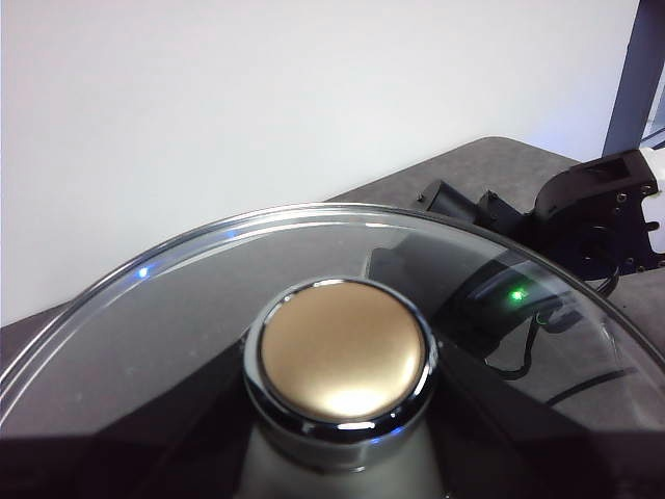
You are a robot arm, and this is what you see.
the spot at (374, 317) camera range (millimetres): 105
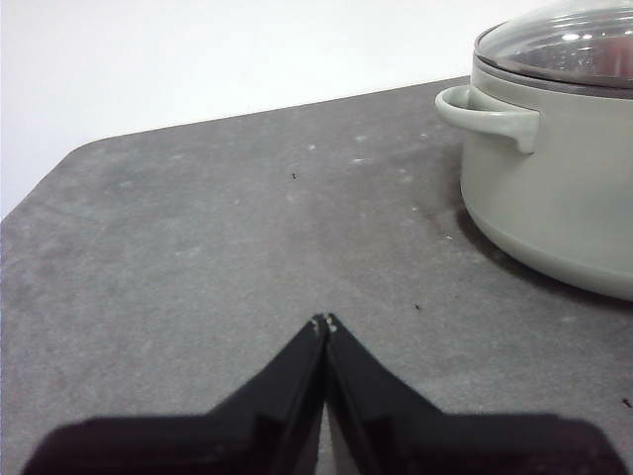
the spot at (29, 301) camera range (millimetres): 382
